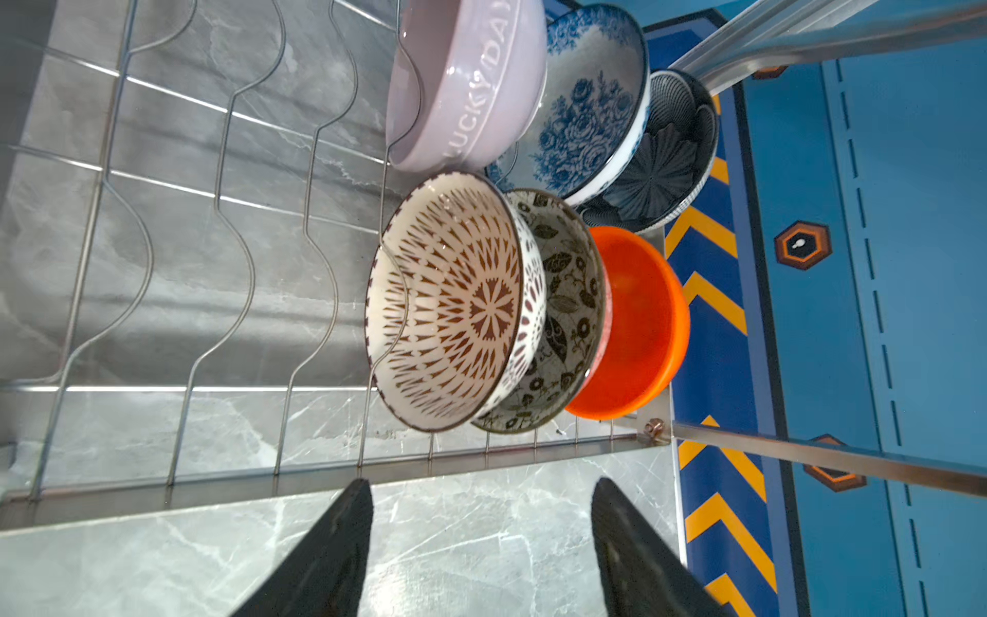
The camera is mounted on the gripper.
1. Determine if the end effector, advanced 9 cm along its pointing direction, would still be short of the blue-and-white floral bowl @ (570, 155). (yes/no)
Yes
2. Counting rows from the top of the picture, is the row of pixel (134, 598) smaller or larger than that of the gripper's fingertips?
Larger
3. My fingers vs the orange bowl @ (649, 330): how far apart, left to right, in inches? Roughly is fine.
4 in right
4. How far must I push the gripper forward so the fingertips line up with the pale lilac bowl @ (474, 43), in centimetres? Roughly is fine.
Roughly 10 cm
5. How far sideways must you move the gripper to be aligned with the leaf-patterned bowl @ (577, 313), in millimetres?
53 mm right
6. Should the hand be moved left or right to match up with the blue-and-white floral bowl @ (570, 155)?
Right
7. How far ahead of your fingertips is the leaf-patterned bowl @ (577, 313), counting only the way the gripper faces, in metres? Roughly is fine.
Roughly 0.11 m
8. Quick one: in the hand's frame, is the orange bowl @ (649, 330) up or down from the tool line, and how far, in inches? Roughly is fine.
1 in down
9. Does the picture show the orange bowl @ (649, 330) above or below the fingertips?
Above
